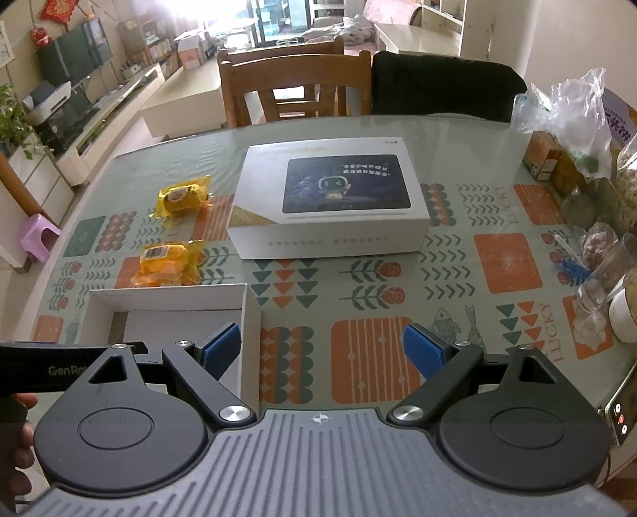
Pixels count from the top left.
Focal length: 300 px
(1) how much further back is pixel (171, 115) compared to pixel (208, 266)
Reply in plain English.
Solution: The difference in camera distance, pixel (171, 115) minus pixel (208, 266), is 141.6 cm.
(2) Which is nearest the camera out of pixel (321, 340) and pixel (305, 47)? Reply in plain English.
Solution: Between pixel (321, 340) and pixel (305, 47), the one that comes first in depth is pixel (321, 340).
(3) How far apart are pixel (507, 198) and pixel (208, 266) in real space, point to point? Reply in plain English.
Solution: The Euclidean distance from pixel (507, 198) to pixel (208, 266) measures 50.1 cm.
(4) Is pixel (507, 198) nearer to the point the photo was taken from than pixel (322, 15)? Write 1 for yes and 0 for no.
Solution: 1
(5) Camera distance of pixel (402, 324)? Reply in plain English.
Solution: Along the camera's viewing axis, pixel (402, 324) is 33.6 cm out.
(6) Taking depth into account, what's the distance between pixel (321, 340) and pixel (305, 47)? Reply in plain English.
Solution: From pixel (321, 340) to pixel (305, 47) it is 78.5 cm.
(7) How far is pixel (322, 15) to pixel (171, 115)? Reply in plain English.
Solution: The real-world distance between pixel (322, 15) and pixel (171, 115) is approximately 252.2 cm.
